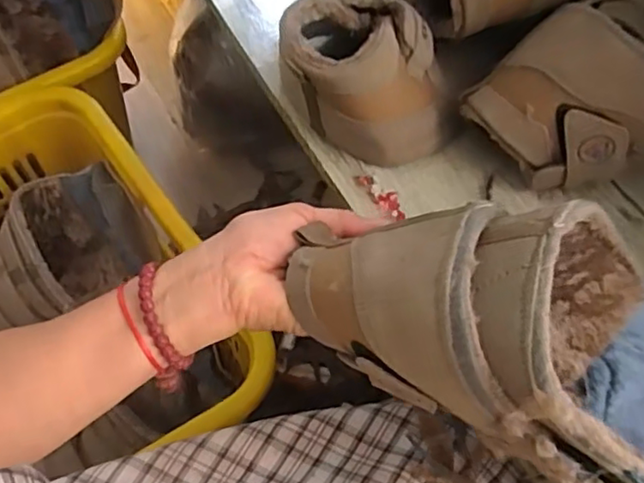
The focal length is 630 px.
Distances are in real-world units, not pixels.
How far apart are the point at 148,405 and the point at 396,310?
2.014 feet

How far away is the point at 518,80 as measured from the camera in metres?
0.524

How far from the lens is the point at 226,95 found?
114.5 cm

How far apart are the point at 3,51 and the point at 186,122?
0.410 meters

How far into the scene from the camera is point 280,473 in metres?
0.452

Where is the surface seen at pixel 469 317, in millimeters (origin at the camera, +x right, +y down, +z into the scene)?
(64, 35, 276)

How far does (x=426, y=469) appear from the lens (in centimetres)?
43.8

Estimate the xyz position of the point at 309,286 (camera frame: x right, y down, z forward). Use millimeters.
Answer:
(-7, 26, 335)

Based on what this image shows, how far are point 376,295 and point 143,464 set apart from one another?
0.253 m

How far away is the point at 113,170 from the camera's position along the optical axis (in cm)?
77.8

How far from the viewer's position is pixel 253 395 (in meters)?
0.617

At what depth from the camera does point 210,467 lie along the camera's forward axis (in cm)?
45.1

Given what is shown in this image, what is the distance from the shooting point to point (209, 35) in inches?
43.29

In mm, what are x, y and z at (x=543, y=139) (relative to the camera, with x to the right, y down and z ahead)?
(175, -77, 525)

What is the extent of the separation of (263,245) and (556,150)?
0.284 meters

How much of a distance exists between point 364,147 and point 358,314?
28.0 cm

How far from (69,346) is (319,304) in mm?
146

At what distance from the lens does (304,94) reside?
58.5 cm
